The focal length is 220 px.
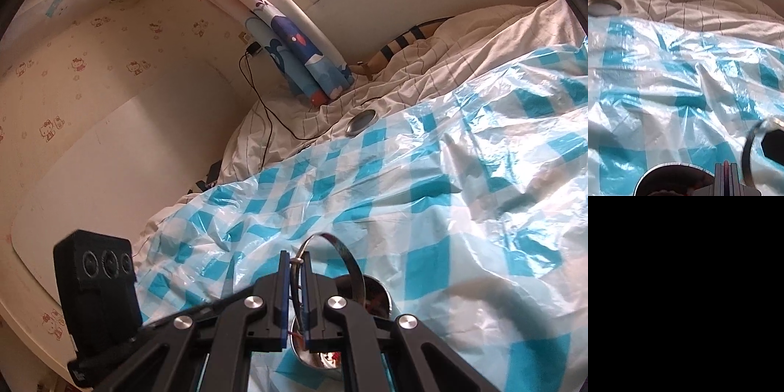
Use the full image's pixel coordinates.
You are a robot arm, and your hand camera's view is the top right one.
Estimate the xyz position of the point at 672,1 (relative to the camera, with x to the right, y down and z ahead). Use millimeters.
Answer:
(-50, -309, 666)

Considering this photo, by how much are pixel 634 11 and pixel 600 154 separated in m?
0.433

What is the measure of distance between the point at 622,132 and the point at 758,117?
22.9 centimetres

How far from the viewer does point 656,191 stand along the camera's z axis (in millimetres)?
199

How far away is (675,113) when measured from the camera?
1.032ft

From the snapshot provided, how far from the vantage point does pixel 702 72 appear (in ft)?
1.364

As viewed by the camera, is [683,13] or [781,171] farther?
[683,13]

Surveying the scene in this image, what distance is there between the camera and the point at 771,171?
0.258 m

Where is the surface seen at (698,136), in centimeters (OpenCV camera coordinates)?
(1.6, 5.2, 29.4)

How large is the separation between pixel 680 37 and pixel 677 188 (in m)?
0.397

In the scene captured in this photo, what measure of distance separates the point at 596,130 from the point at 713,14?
53.9 cm

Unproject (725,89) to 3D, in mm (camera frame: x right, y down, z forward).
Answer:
(70, -15, 390)

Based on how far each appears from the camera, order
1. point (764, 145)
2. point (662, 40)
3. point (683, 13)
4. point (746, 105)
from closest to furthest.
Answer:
point (764, 145), point (746, 105), point (662, 40), point (683, 13)

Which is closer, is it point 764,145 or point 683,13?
point 764,145

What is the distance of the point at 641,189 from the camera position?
0.179m

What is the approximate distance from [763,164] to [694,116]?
12.1cm

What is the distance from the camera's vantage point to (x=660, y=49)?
1.504 feet

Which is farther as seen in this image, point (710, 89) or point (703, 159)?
point (710, 89)

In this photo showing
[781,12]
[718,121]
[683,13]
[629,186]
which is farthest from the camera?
[781,12]

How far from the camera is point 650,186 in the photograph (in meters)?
0.192

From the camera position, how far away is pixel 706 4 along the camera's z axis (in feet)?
2.440

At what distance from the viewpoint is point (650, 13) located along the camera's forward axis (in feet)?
1.859

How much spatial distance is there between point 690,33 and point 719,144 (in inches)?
14.14
